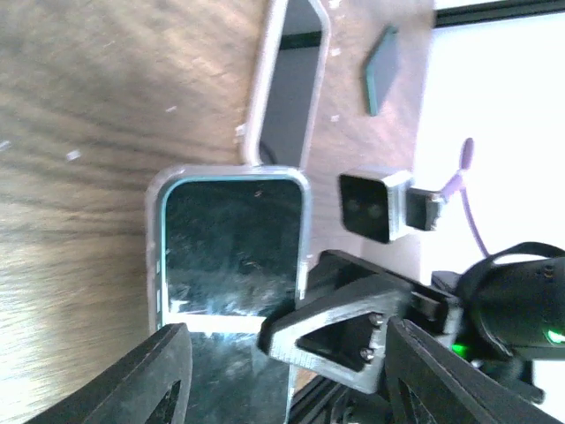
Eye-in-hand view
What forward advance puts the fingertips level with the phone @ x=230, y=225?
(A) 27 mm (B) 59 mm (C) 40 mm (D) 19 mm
B
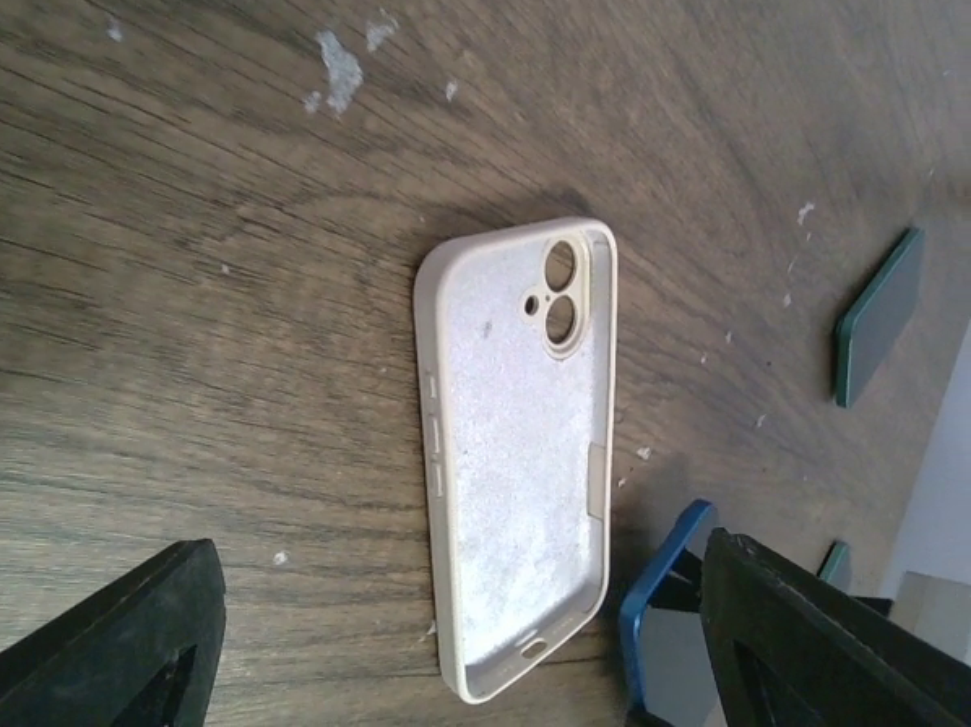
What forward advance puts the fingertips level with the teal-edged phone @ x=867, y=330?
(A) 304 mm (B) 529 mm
A
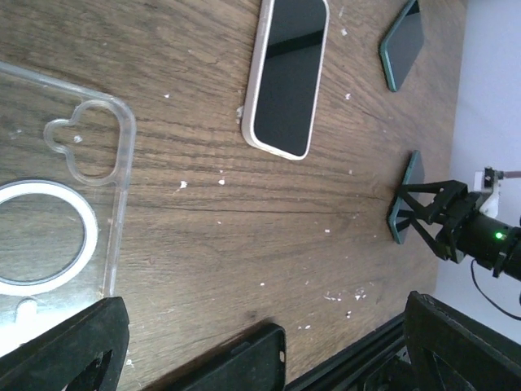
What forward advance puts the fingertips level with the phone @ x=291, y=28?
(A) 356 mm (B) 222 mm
B
